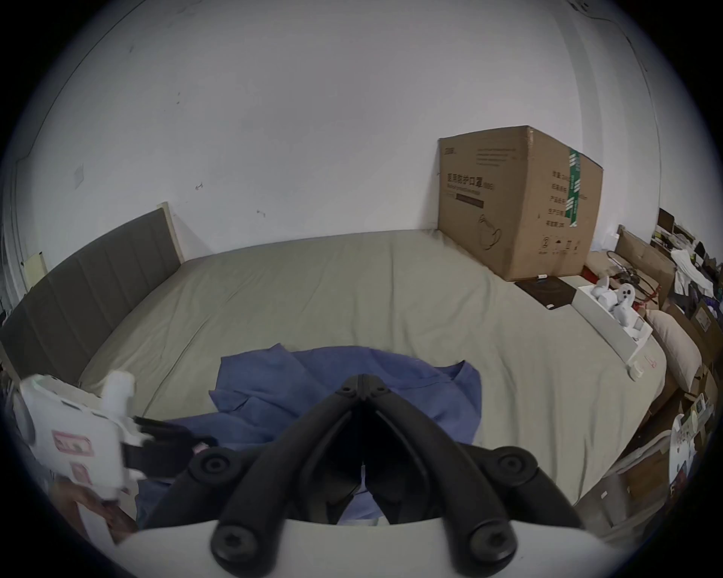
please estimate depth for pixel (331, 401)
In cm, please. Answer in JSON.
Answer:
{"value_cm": 8.2}
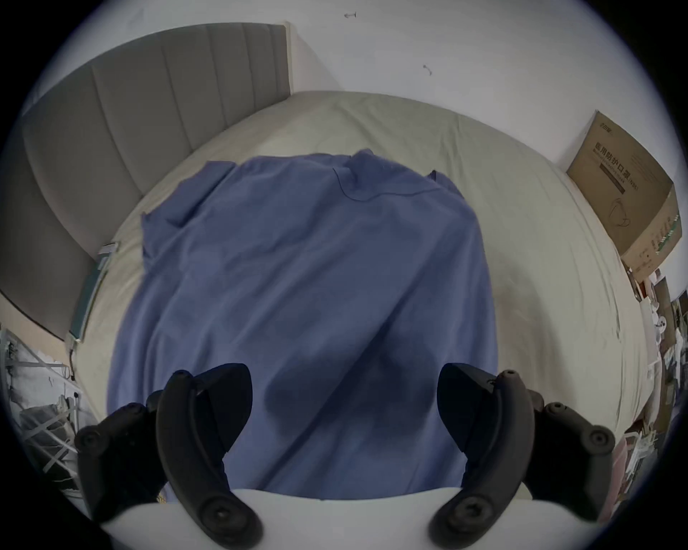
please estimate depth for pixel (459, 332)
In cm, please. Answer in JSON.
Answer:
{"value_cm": 13.4}
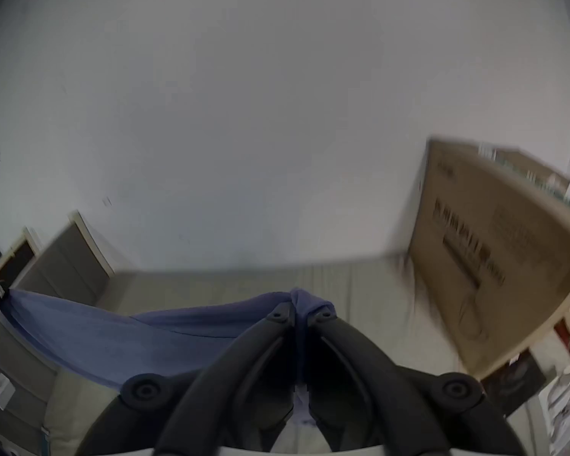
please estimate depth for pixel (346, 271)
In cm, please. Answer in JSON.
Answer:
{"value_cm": 78.8}
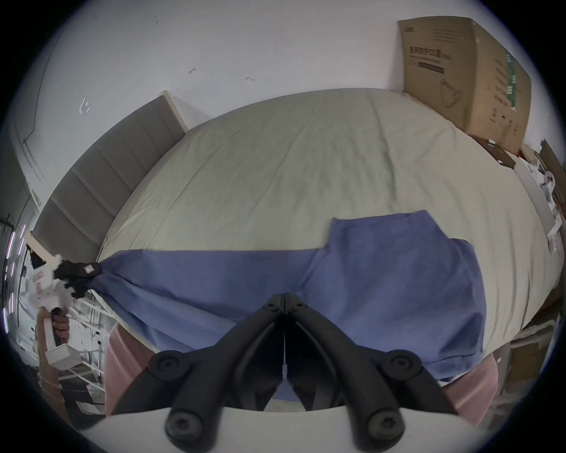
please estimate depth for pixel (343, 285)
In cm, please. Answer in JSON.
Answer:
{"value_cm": 16.9}
